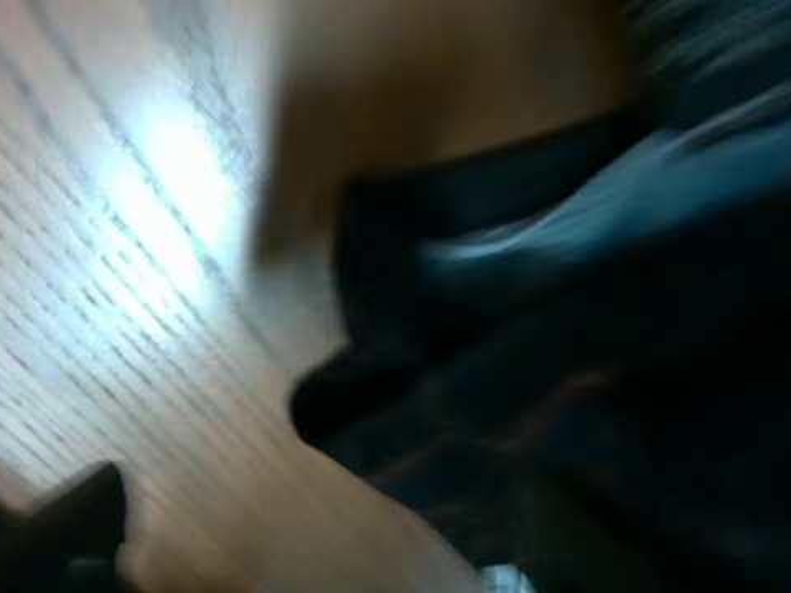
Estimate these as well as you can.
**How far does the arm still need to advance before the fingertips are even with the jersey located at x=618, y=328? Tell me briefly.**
Close to 0.033 m.

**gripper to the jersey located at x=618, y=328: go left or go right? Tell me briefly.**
Easy: right.

